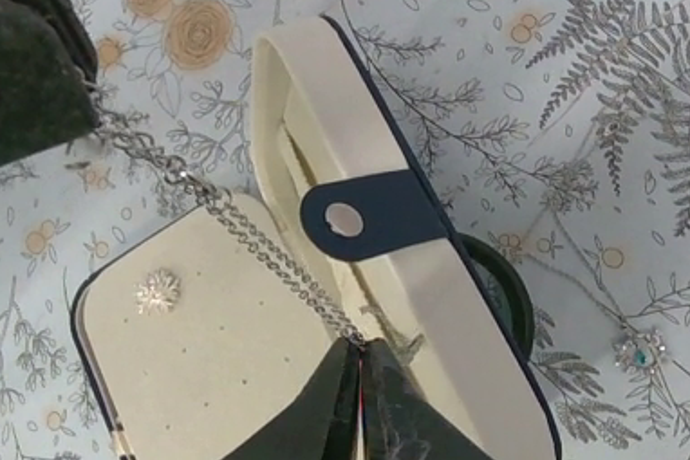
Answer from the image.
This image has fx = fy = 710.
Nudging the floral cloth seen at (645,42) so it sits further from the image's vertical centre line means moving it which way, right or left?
right
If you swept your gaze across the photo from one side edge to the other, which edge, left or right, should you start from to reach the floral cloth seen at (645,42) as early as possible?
right
